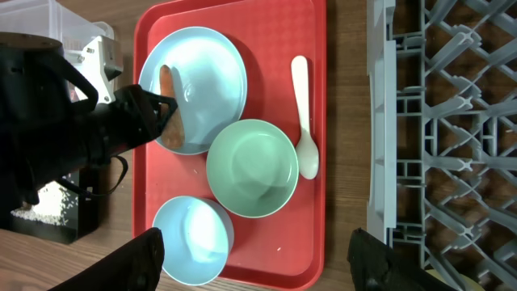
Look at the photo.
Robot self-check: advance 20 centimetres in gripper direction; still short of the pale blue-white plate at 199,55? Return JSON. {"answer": true}
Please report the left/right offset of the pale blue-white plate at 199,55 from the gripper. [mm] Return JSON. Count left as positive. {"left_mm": 87}
